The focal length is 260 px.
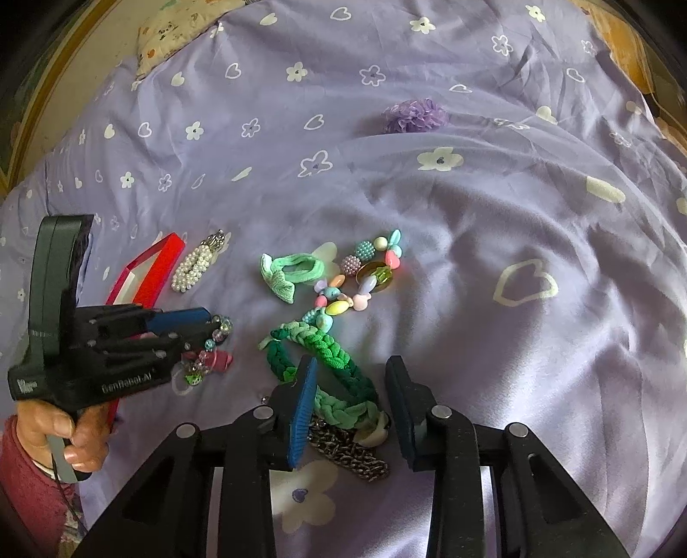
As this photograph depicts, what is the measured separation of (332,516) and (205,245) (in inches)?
11.43

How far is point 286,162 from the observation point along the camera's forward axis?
31.2cm

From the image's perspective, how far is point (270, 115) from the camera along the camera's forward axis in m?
0.392

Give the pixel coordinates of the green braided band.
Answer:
[331, 365]

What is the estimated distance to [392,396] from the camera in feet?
0.326

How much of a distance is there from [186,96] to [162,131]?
0.308ft

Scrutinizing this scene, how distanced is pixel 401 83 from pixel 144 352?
482mm

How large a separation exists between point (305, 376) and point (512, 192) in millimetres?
177

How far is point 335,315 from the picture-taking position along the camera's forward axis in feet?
0.503

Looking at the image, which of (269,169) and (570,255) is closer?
(570,255)

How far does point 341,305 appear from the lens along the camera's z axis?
149 millimetres

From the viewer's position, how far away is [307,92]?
1.207 ft

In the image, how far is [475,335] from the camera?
0.111 m

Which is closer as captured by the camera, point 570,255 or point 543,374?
point 543,374

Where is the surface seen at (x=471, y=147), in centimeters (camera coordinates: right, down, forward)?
(11.6, -13.9, 20.2)

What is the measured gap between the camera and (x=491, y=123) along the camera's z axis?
22.8cm

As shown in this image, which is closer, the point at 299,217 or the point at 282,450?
the point at 282,450

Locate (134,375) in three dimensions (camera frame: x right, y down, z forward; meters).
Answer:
(-0.115, 0.043, 0.103)
